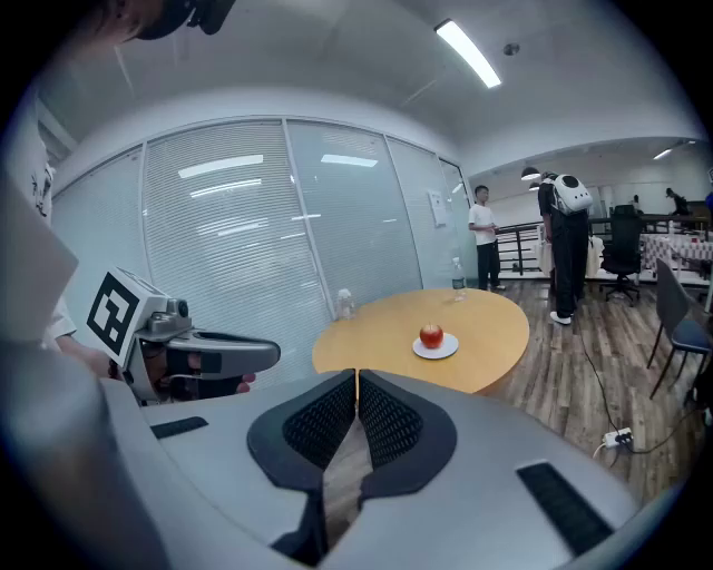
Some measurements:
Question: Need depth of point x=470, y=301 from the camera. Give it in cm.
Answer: approximately 78.1 cm

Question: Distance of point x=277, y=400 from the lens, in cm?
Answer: approximately 6.1 cm

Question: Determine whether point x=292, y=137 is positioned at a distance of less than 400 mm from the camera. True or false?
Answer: false

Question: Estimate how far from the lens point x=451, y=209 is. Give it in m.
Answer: approximately 2.181 m

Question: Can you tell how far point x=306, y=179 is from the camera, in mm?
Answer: approximately 1097 mm

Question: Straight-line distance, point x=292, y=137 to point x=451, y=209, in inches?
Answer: approximately 87.9 in

